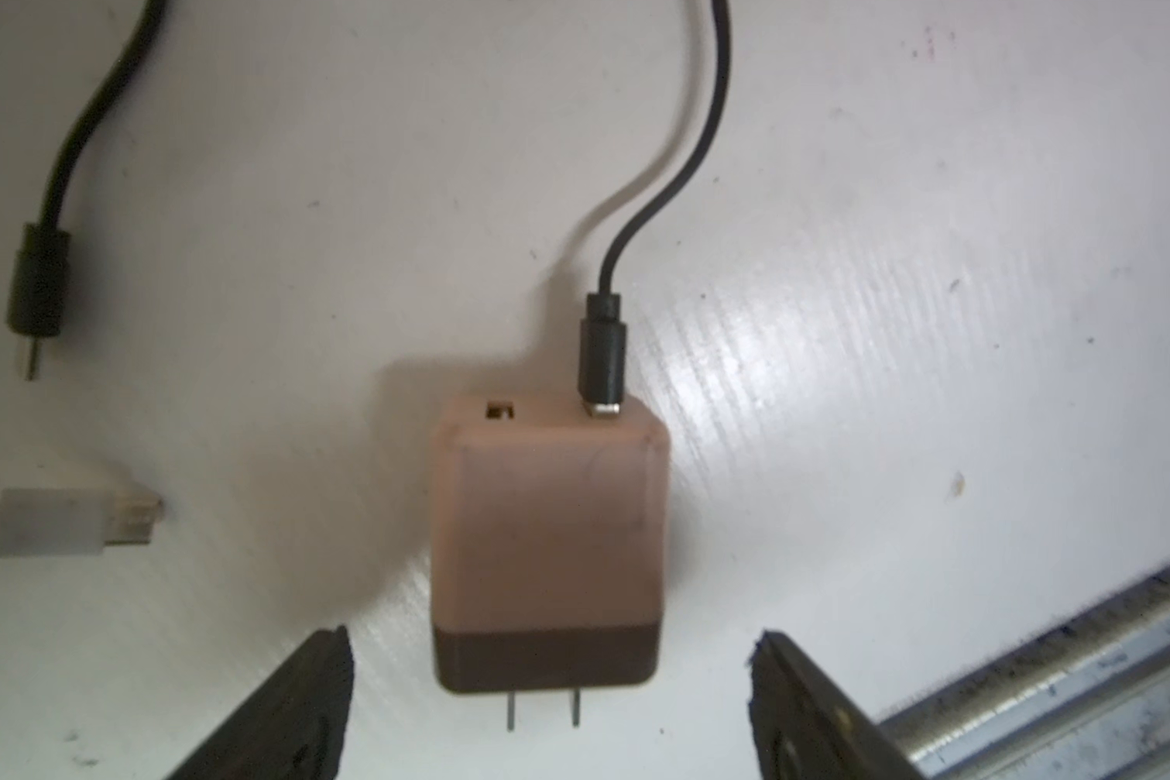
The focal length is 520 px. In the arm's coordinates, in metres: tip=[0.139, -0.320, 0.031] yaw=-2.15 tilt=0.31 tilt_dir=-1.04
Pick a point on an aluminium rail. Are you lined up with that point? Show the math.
Aluminium rail: pixel (1135, 705)
Spot straight below the gripper: (550, 657)
Offset right in the image ≈ 0.157 m
Offset up in the image ≈ -0.042 m
Image right, in the arm's axes = (cos(yaw), sin(yaw)) = (cos(-2.15), sin(-2.15)) = (-0.547, -0.837)
Image up, in the arm's axes = (-sin(yaw), cos(yaw)) = (0.837, -0.547)
Move = offset right × image right + offset up × image up = 0.157 × (-0.547, -0.837) + (-0.042) × (0.837, -0.547) = (-0.121, -0.108) m
New position = tip + move = (0.139, -0.320) + (-0.121, -0.108) = (0.018, -0.428) m
Distance to move = √((-0.121)² + (-0.108)²) = 0.162 m
Lined up (within 0.02 m)? 0.162 ≥ 0.02, so no
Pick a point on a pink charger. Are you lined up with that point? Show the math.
Pink charger: pixel (547, 538)
Spot straight below the gripper: (550, 657)
Offset right in the image ≈ -0.001 m
Offset up in the image ≈ 0.023 m
Image right, in the arm's axes = (cos(yaw), sin(yaw)) = (cos(-2.15), sin(-2.15)) = (-0.547, -0.837)
Image up, in the arm's axes = (-sin(yaw), cos(yaw)) = (0.837, -0.547)
Move = offset right × image right + offset up × image up = -0.001 × (-0.547, -0.837) + 0.023 × (0.837, -0.547) = (0.020, -0.012) m
New position = tip + move = (0.139, -0.320) + (0.020, -0.012) = (0.159, -0.332) m
Distance to move = √(0.020² + (-0.012)²) = 0.023 m
Lined up (within 0.02 m)? 0.023 ≥ 0.02, so no
